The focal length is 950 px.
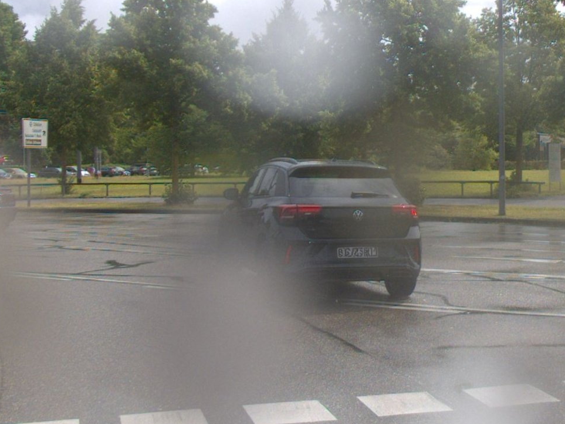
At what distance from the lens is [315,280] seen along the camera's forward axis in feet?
32.0

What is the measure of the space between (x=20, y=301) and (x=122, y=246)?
7.98m

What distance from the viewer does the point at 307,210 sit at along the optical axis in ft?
32.5

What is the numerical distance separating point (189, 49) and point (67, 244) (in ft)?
60.0

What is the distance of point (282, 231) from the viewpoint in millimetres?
9753

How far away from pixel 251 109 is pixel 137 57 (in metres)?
5.51

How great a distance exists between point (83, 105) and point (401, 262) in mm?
42434

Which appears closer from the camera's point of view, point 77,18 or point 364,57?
point 364,57

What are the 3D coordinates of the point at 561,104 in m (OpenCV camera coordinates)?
(8.21, -3.01, 27.13)

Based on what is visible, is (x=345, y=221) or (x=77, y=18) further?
(x=77, y=18)

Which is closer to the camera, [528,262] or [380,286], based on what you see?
[380,286]

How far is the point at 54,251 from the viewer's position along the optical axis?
18.1 metres

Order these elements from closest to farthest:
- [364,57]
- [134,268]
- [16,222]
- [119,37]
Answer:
[134,268]
[16,222]
[364,57]
[119,37]

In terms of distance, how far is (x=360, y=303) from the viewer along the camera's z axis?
1023 cm

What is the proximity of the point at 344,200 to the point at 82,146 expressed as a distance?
4307cm

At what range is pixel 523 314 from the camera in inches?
373

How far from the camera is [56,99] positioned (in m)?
49.5

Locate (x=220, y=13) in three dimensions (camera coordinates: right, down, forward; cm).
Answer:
(-252, -777, 3911)

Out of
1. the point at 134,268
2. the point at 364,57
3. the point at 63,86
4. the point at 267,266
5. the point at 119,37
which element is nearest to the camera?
the point at 267,266

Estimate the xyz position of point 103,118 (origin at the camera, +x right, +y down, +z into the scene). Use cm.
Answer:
(-929, -467, 5083)

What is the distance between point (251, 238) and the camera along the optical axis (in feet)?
32.3

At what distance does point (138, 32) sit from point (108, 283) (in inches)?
1011

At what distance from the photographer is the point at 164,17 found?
3858 cm
